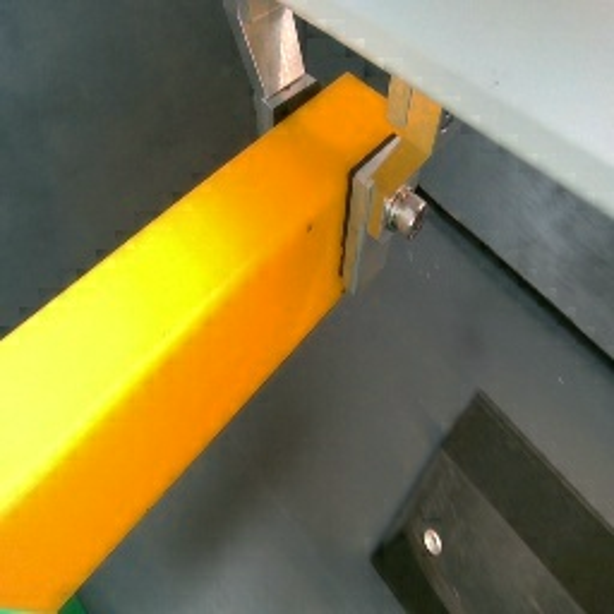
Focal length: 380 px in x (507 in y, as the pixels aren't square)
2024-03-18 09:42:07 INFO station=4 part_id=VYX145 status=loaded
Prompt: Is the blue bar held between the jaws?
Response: The bar between the jaws is yellow-orange, not blue.

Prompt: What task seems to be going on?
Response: A gripper seems to be holding or moving a long yellow-orange bar.

Prompt: From where this photo was taken, how far away is the surface at column 152, row 20? Use meters. Roughly is fine.
Response: 0.27 m

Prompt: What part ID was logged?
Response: VYX145

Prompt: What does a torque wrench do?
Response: It tightens a fastener to a set torque.

Prompt: State how much farther from the camera the surface at column 238, row 85 is than the fixture at column 500, row 519. Use meters. Roughly is fine.
Response: 0.07 m

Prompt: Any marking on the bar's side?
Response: A small dark speck

